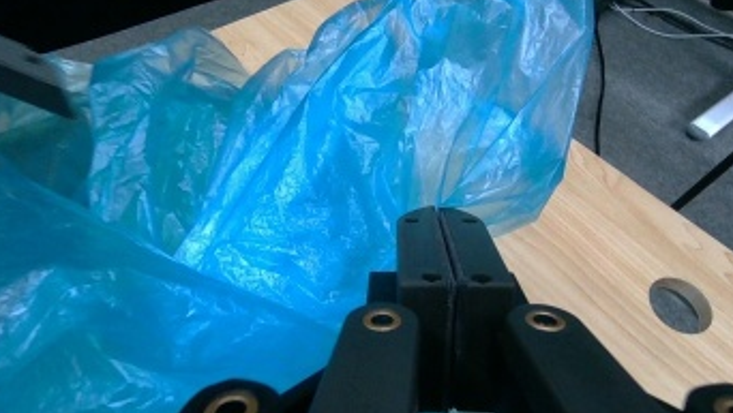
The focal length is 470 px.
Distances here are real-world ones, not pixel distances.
Q1. What's the as-the-crow-flies distance from point <616, 56> to point <367, 369>? Tell me briefly.
A1. Best guess: 1.83 m.

Q2. Estimate how far from the lens point <367, 369> is. Tell me briefly.
A2. Around 0.06 m.

Q3. Tell me how far it is between point <118, 22> and point <646, 11>. Tell me briefly.
A3. Roughly 1.81 m in a straight line.

Q4. Please report the distance between the lens and point <691, 277>. Tell me briefly.
A4. Roughly 0.38 m.

